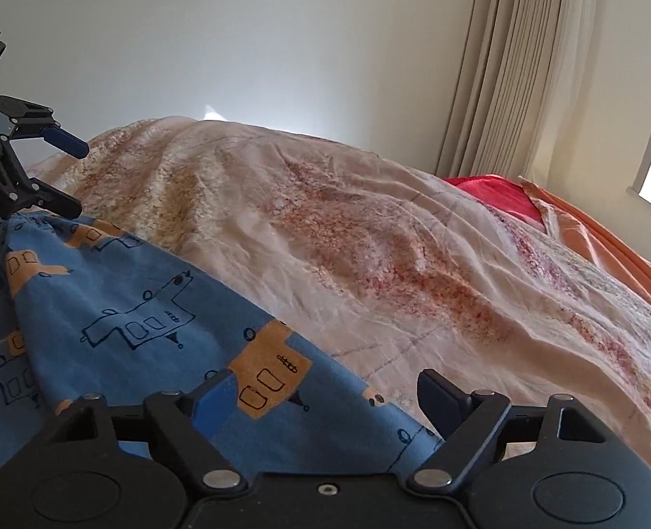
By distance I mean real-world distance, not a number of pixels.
Based on this photo, what's the distance between the spot at [592, 168] and the spot at [207, 508]? Roughly is fine. Write numbers in words.
Answer:
two hundred fifty centimetres
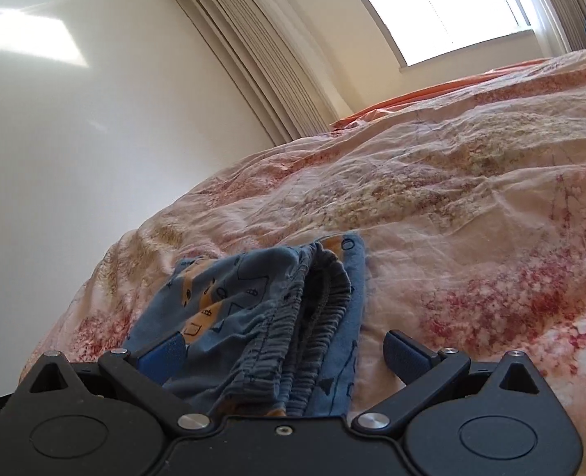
Based on this photo, what's the distance between the spot at [93, 212] and the spot at [259, 278]? Roughly is fine. Write numbers in words.
Answer:
one hundred fifty-three centimetres
